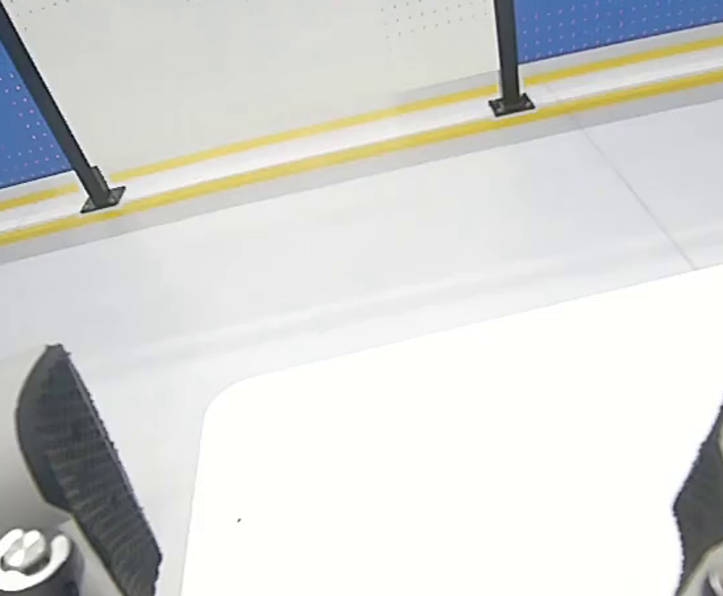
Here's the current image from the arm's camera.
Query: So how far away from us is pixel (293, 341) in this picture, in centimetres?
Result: approximately 148.2cm
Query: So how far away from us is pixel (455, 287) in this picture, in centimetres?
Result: approximately 149.3cm
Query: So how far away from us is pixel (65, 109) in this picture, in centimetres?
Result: approximately 213.0cm
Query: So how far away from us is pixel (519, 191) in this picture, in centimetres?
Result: approximately 174.6cm
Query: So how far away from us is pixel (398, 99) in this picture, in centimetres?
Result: approximately 217.5cm
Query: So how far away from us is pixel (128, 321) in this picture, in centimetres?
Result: approximately 171.6cm
